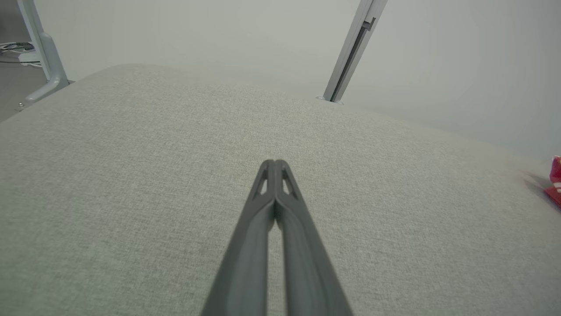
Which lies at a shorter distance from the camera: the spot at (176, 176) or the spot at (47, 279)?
spot at (47, 279)
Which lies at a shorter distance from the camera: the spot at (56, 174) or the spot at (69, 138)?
spot at (56, 174)
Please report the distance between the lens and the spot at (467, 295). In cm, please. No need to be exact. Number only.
19
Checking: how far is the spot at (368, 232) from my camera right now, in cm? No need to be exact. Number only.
21
